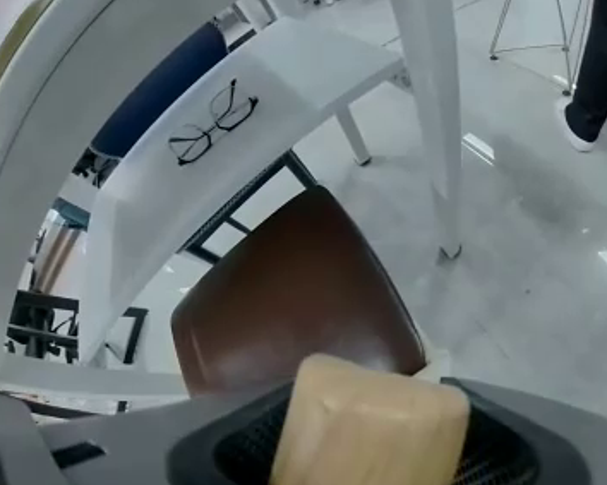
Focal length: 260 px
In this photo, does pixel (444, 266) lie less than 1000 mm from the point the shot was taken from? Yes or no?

Yes.

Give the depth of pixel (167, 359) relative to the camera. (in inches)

44.0

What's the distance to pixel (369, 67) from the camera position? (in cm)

26.0

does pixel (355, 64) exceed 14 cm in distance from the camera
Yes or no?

Yes.

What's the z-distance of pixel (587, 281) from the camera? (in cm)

40.5

